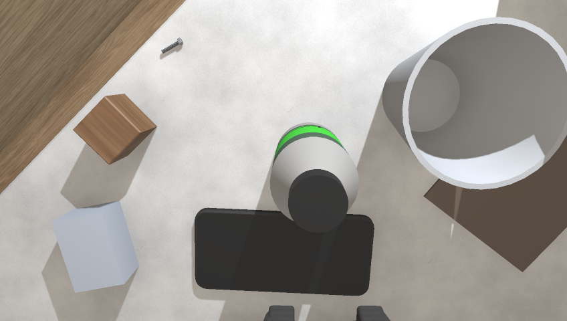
<question>Please tell me whether the tile at pixel <512, 210> or the cup at pixel <482, 102> is farther from the camera.
a: the cup b: the tile</question>
<answer>b</answer>
<question>Next: the bottle at pixel <313, 178> or the bolt at pixel <172, 45>, which is closer to the camera?
a: the bottle b: the bolt</question>
<answer>a</answer>
<question>Find the distance between the block at pixel <114, 128> and the camera.
a: 282 mm b: 477 mm</question>
<answer>a</answer>
<question>The cup at pixel <482, 102> from the block at pixel <114, 128>, distance?
a: 257 mm b: 1735 mm c: 918 mm d: 485 mm</question>
<answer>a</answer>
<question>Checking: how far is the point at <87, 95> from my camera right now?
a: 1100 mm b: 705 mm</question>
<answer>a</answer>
<question>Estimate the real-world distance between the bottle at pixel <313, 178> and the point at <87, 95>.
a: 1079 mm b: 491 mm c: 2370 mm</question>
<answer>a</answer>
<question>Compute the depth of the phone at pixel <281, 253> in camera coordinates.
a: 328 mm b: 556 mm</question>
<answer>a</answer>
